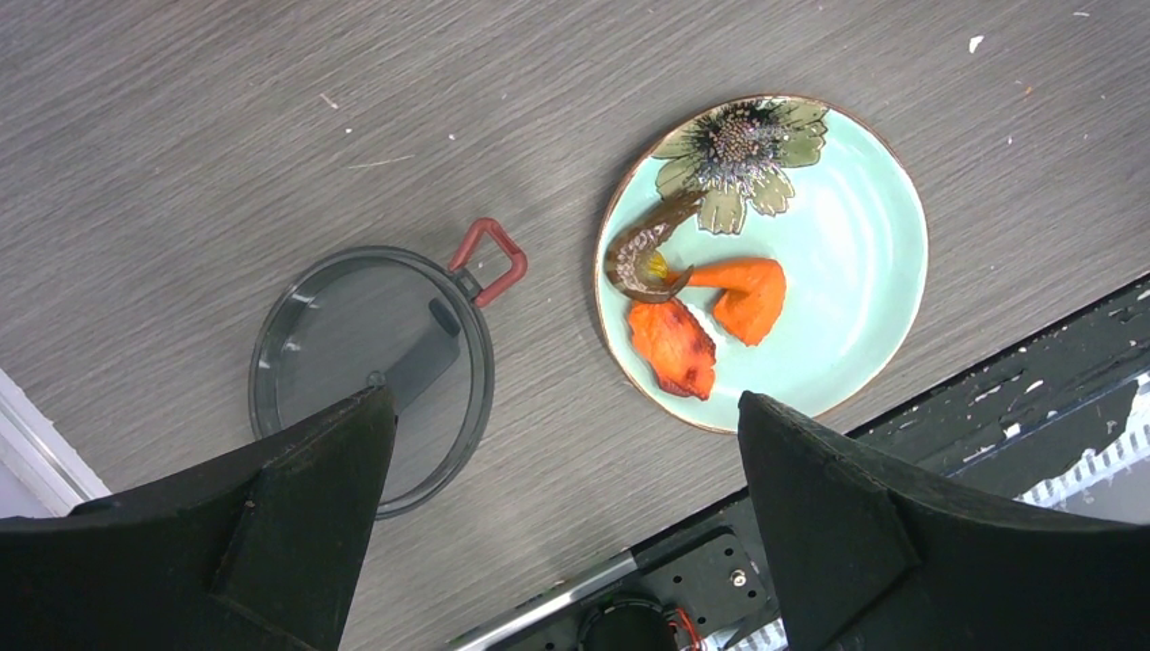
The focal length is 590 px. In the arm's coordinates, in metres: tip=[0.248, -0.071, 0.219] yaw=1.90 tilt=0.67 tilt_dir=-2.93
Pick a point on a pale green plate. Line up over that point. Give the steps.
Pale green plate: pixel (844, 243)
Going straight down, the gripper lands at: (540, 287)
Error right in the image ≈ 0.184 m
Error up in the image ≈ 0.026 m
Image right, in the arm's axes = (cos(yaw), sin(yaw)) = (cos(1.90), sin(1.90)) = (-0.323, 0.946)
Image up, in the arm's axes = (-sin(yaw), cos(yaw)) = (-0.946, -0.323)
Move = error right · image right + error up · image up = 0.184 · (-0.323, 0.946) + 0.026 · (-0.946, -0.323) = (-0.084, 0.166) m
Goal = tip + move = (0.248, -0.071) + (-0.084, 0.166) = (0.164, 0.095) m
Length of the move = √((-0.084)² + 0.166²) = 0.186 m
Already lined up (within 0.02 m)? 0.186 ≥ 0.02, so no
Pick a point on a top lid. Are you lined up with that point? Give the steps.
Top lid: pixel (373, 322)
Going straight down, the gripper lands at: (540, 287)
Error right in the image ≈ -0.098 m
Error up in the image ≈ -0.018 m
Image right, in the arm's axes = (cos(yaw), sin(yaw)) = (cos(1.90), sin(1.90)) = (-0.323, 0.946)
Image up, in the arm's axes = (-sin(yaw), cos(yaw)) = (-0.946, -0.323)
Move = error right · image right + error up · image up = -0.098 · (-0.323, 0.946) + (-0.018) · (-0.946, -0.323) = (0.049, -0.087) m
Goal = tip + move = (0.248, -0.071) + (0.049, -0.087) = (0.297, -0.158) m
Length of the move = √(0.049² + (-0.087)²) = 0.100 m
Lined up (within 0.02 m)? 0.100 ≥ 0.02, so no
